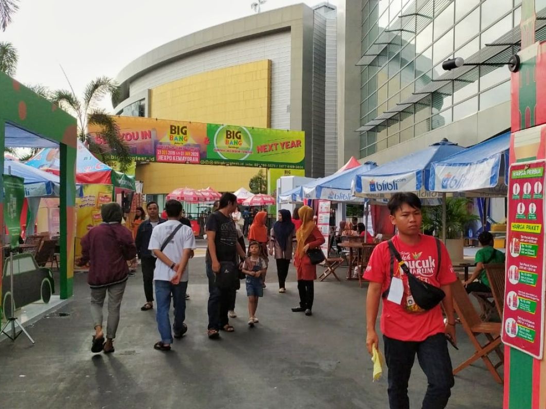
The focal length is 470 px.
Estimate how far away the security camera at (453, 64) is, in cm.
455.5
